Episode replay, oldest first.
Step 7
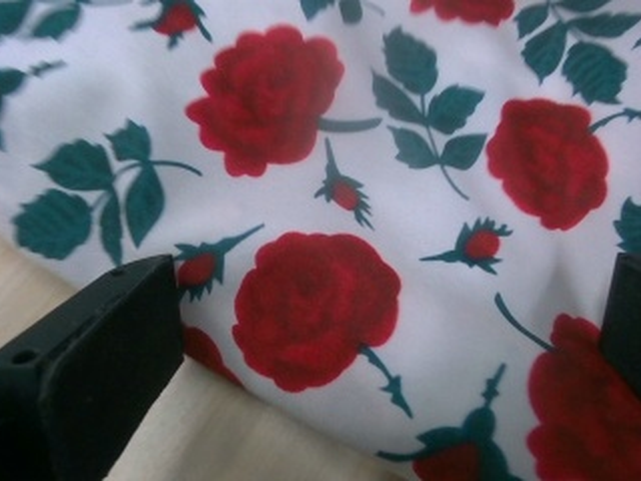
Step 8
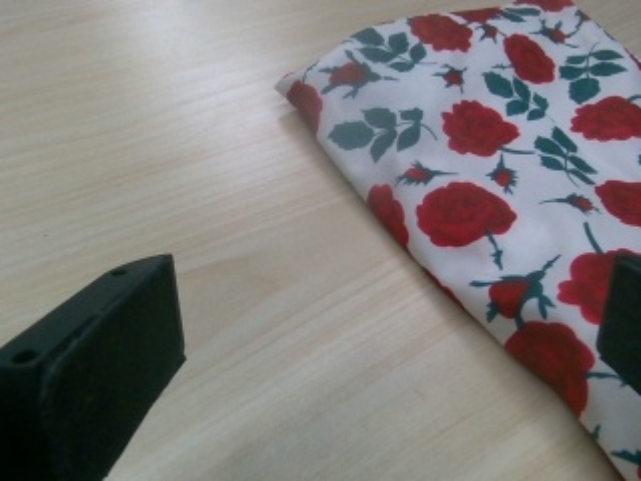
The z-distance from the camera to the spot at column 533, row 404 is 137 mm.
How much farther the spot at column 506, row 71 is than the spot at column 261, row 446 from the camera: 88 mm.
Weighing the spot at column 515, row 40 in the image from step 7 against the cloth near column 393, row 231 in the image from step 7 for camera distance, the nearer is the cloth near column 393, row 231 in the image from step 7.
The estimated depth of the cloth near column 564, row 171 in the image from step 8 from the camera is 171 mm.
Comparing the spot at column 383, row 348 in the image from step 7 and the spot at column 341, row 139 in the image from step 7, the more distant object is the spot at column 341, row 139 in the image from step 7.
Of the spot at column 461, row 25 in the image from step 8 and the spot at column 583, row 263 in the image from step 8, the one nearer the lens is the spot at column 583, row 263 in the image from step 8.
